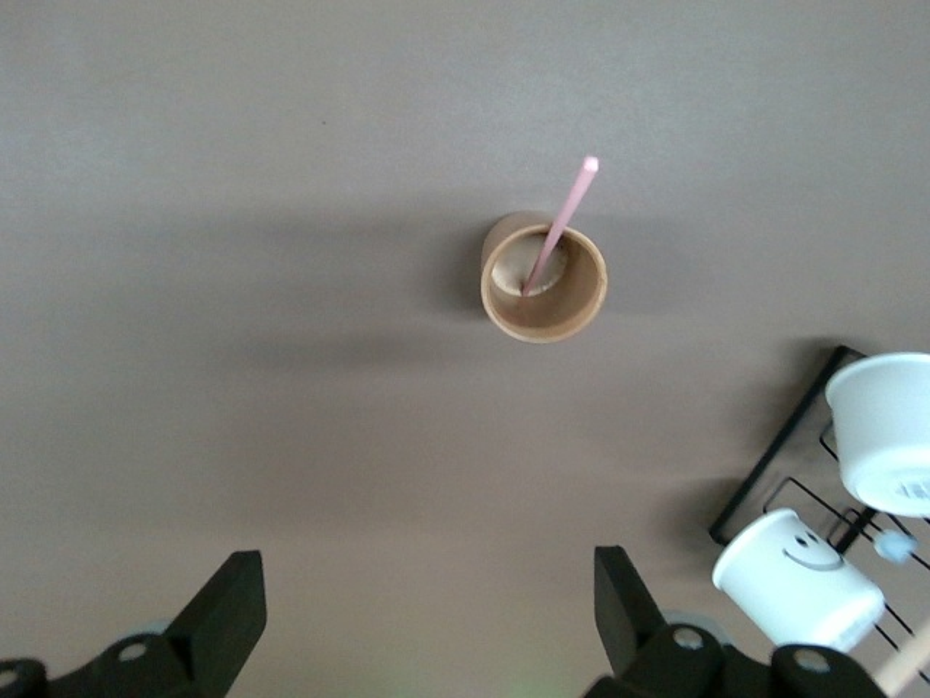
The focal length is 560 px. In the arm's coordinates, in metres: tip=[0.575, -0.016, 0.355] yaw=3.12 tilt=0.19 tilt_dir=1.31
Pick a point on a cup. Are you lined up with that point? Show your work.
Cup: at (876, 396)
Spot straight below the gripper: (469, 302)
Error right in the picture ≈ 0.297 m
Error up in the picture ≈ -0.048 m
Picture right, in the arm's axes = (cos(yaw), sin(yaw)) = (cos(3.12), sin(3.12)) = (-1.000, 0.022)
Picture up, in the arm's axes = (-sin(yaw), cos(yaw)) = (-0.022, -1.000)
Move = error right · picture right + error up · picture up = 0.297 · (-1.000, 0.022) + (-0.048) · (-0.022, -1.000) = (-0.296, 0.055) m
New position = tip + move = (0.575, -0.016) + (-0.296, 0.055) = (0.279, 0.039) m
Length of the move = √((-0.296)² + 0.055²) = 0.301 m
Lined up (within 0.02 m)? 0.301 ≥ 0.02, so no
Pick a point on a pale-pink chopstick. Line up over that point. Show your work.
Pale-pink chopstick: at (573, 199)
Spot straight below the gripper: (469, 302)
Error right in the picture ≈ 0.064 m
Error up in the picture ≈ 0.093 m
Picture right, in the arm's axes = (cos(yaw), sin(yaw)) = (cos(3.12), sin(3.12)) = (-1.000, 0.022)
Picture up, in the arm's axes = (-sin(yaw), cos(yaw)) = (-0.022, -1.000)
Move = error right · picture right + error up · picture up = 0.064 · (-1.000, 0.022) + 0.093 · (-0.022, -1.000) = (-0.066, -0.092) m
New position = tip + move = (0.575, -0.016) + (-0.066, -0.092) = (0.509, -0.108) m
Length of the move = √((-0.066)² + (-0.092)²) = 0.113 m
Already lined up (within 0.02 m)? 0.113 ≥ 0.02, so no
